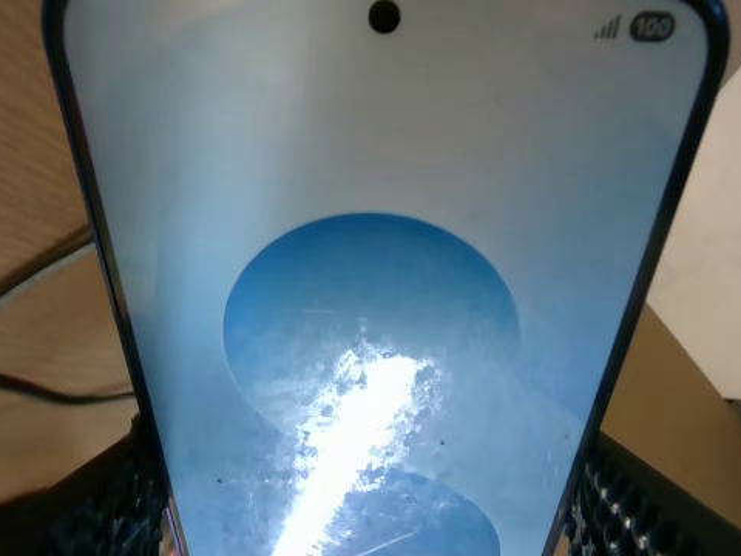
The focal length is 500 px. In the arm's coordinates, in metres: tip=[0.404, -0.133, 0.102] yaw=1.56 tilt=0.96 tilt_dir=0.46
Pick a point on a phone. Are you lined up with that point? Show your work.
Phone: at (375, 263)
Spot straight below the gripper: (365, 456)
Gap right in the image ~ 0.016 m
Gap up in the image ~ 0.035 m
Image right, in the arm's axes = (cos(yaw), sin(yaw)) = (cos(1.56), sin(1.56)) = (0.011, 1.000)
Image up, in the arm's axes = (-sin(yaw), cos(yaw)) = (-1.000, 0.011)
Move = gap right * image right + gap up * image up = 0.016 * (0.011, 1.000) + 0.035 * (-1.000, 0.011) = (-0.035, 0.016) m
Goal = tip + move = (0.404, -0.133) + (-0.035, 0.016) = (0.369, -0.117) m
Length of the move = sqrt((-0.035)**2 + 0.016**2) = 0.038 m
Lined up (within 0.02 m)? 0.038 >= 0.02, so no
